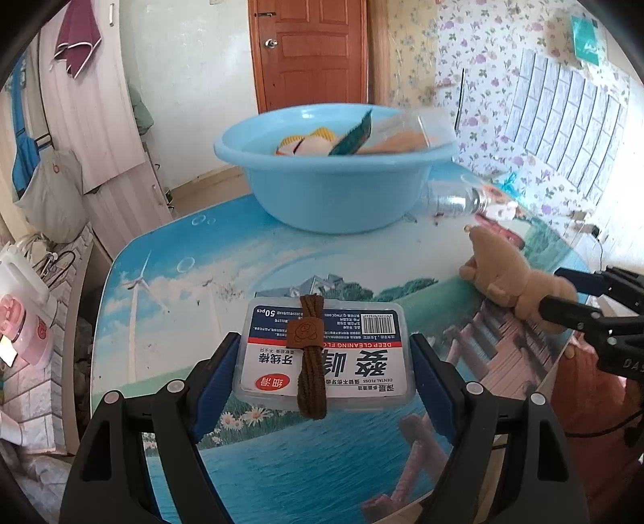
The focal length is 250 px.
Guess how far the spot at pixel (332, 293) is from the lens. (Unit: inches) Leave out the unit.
7.3

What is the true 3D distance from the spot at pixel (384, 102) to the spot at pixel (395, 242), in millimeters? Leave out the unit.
1803

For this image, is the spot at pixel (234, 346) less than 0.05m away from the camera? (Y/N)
N

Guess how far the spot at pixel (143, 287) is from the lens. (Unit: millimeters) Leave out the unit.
196

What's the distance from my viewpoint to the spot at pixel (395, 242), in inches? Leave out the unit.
8.8

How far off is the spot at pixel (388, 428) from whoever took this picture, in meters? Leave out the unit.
0.113

